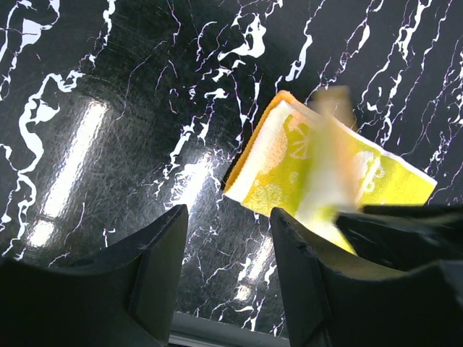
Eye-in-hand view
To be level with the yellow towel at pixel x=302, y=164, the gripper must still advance 13 centimetres.
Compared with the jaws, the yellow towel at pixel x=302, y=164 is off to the right.
